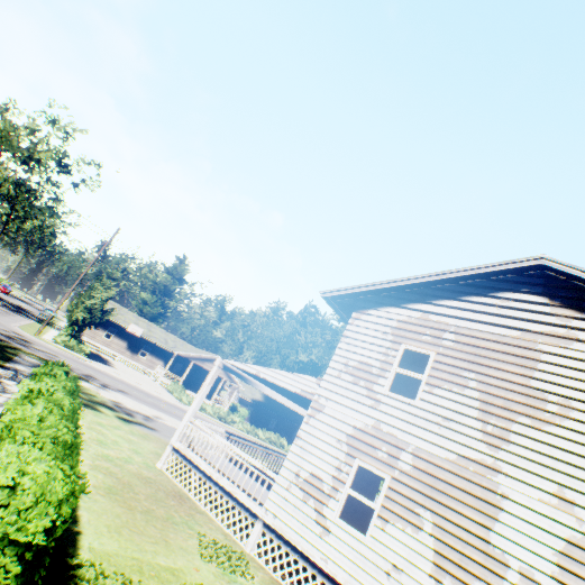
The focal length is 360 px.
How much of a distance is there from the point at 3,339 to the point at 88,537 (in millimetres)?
20733

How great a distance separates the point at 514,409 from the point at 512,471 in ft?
4.48

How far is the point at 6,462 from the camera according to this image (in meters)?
4.14

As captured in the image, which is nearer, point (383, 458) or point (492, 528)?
point (492, 528)

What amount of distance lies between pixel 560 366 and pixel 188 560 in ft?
31.4

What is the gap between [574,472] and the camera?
7.23 meters

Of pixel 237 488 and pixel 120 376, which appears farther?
pixel 120 376

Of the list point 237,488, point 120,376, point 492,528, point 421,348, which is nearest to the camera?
point 492,528

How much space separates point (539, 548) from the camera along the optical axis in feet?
22.7

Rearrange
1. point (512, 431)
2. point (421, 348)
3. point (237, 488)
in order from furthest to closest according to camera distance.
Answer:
point (237, 488)
point (421, 348)
point (512, 431)

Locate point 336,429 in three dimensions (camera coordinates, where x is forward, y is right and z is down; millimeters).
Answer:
(10461, 1297, 4021)

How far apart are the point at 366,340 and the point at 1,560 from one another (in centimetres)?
946

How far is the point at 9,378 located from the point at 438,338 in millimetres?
15941

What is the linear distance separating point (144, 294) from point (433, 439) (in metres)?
60.7

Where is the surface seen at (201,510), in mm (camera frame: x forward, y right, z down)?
(11304, -2813, 6817)

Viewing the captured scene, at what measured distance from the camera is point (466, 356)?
9.58 m

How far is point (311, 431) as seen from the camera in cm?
1085

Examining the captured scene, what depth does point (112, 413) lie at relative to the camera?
17991 mm

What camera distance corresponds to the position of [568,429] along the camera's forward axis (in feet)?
25.0

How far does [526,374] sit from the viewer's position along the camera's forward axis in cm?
861

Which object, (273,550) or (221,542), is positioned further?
(273,550)

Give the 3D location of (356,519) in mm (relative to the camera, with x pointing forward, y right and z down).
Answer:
(14446, 2608, 9181)

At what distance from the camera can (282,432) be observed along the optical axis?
64.6m
